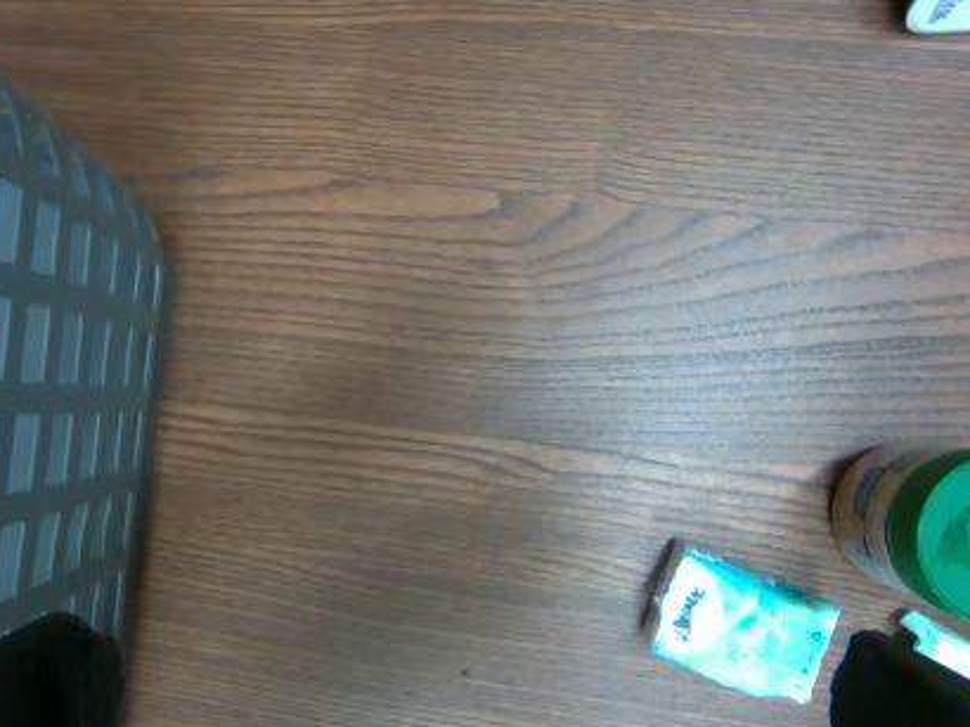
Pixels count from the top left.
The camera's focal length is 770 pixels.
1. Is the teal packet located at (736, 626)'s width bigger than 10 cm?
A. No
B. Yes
A
